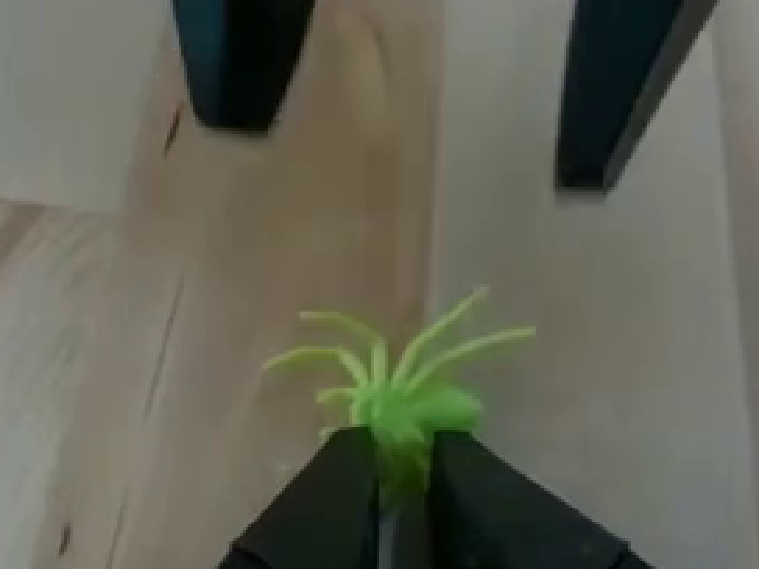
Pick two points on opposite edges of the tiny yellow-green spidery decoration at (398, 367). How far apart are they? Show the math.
Actual size ≈ 2.3 cm
Edges: (336, 313), (470, 430)
Size in the image = √((470 − 336)² + (430 − 313)²) = 178 px
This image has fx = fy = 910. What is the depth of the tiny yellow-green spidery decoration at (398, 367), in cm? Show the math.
Depth = focal length × actual size ÷ size in the image = 910 × 2.3 ÷ 178 = 11.8 cm
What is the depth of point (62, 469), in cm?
10.8
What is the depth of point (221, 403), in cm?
11.3
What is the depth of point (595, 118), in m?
0.080
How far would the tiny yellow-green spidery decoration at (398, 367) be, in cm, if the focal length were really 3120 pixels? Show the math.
Depth = focal length × actual size ÷ size in the image = 3120 × 2.3 ÷ 178 = 40.3 cm
